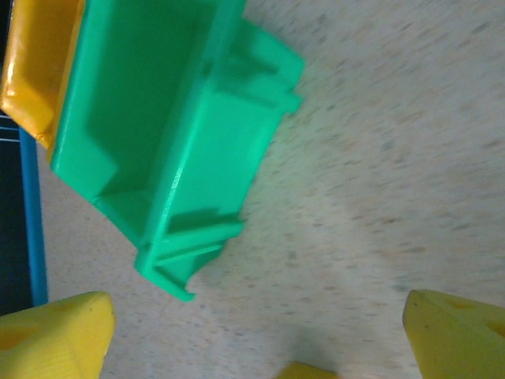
**Question:** How far should the end effector advance along its axis to be level with the yellow bin at x=44, y=25? Round it.
**Answer:** 9 inches.

**Question:** Checking alignment with the yellow bin at x=44, y=25: does the arm go left or right?
**Answer:** Left.

